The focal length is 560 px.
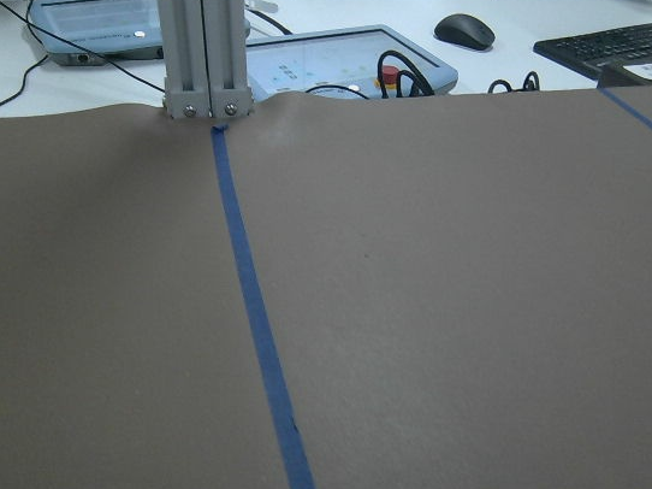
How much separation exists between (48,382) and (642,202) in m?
0.403

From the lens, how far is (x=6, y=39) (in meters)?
0.849

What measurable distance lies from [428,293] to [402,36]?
652 mm

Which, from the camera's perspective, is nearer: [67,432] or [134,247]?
[67,432]

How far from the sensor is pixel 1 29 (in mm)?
876

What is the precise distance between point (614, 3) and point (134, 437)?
1315 millimetres

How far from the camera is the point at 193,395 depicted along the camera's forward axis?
0.260 m

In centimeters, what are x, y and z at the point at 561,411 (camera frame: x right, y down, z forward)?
(11.3, 8.0, 26.2)

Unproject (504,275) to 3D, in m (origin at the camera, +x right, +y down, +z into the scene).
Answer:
(0.109, 0.019, 0.336)

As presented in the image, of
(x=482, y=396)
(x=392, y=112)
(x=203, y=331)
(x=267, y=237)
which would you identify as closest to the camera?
(x=482, y=396)

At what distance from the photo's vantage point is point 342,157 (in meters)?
0.434

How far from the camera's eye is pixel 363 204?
38.7 centimetres

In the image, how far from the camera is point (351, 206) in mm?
384

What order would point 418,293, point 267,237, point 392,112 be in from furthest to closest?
point 392,112, point 267,237, point 418,293

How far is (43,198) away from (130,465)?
8.36 inches

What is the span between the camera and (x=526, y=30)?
100.8 cm

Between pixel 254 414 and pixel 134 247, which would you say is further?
pixel 134 247

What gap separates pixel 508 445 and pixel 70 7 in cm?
91.6

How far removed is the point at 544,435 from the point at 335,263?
149mm

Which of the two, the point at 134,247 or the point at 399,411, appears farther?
the point at 134,247

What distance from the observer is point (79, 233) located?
34.7 centimetres

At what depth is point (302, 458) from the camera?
0.782 feet

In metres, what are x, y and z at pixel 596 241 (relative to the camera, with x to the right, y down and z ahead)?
(0.181, -0.002, 0.368)
